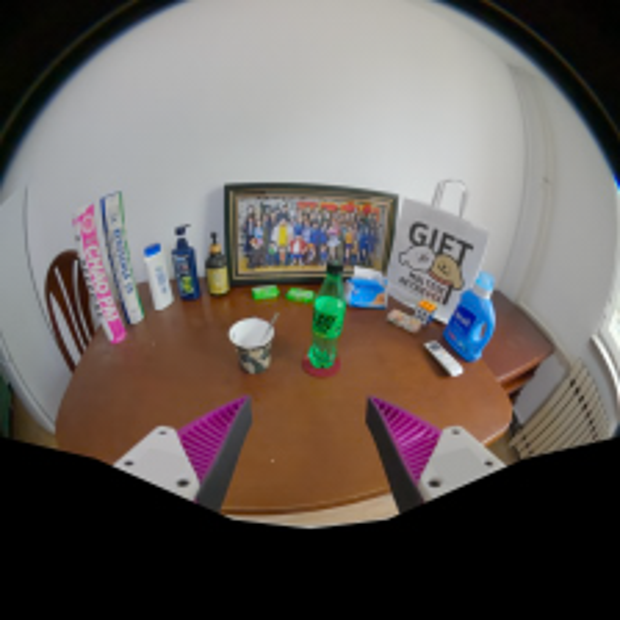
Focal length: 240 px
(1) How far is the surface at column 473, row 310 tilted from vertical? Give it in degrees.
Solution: 3
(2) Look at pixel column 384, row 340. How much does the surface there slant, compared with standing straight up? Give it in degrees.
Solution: 90
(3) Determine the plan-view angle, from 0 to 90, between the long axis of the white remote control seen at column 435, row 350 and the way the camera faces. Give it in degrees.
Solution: 18
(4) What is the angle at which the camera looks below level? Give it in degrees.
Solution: 34
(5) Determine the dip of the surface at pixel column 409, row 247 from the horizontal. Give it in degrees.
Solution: 88
